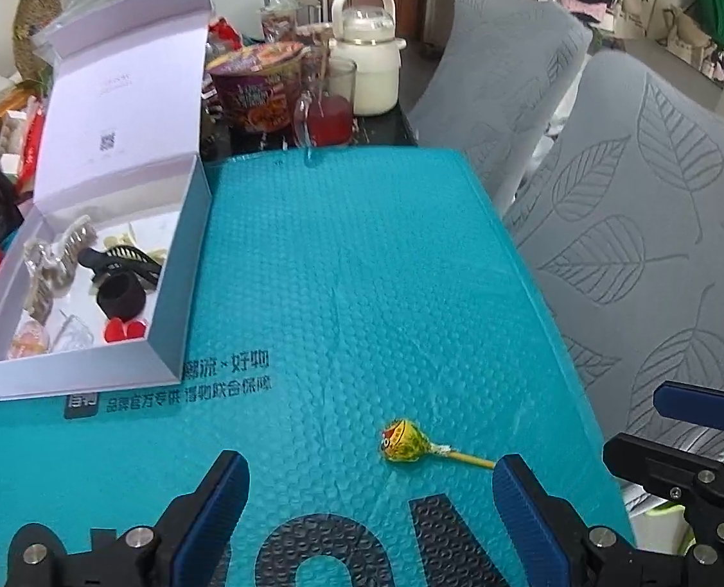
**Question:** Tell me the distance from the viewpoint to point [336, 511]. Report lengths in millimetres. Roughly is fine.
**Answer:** 213 mm.

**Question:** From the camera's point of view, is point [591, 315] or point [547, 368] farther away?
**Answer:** Point [591, 315].

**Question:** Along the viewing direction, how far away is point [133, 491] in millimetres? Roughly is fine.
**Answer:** 213 mm.

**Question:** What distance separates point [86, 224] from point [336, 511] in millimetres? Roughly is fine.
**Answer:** 387 mm.

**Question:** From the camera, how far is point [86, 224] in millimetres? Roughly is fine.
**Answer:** 355 mm.

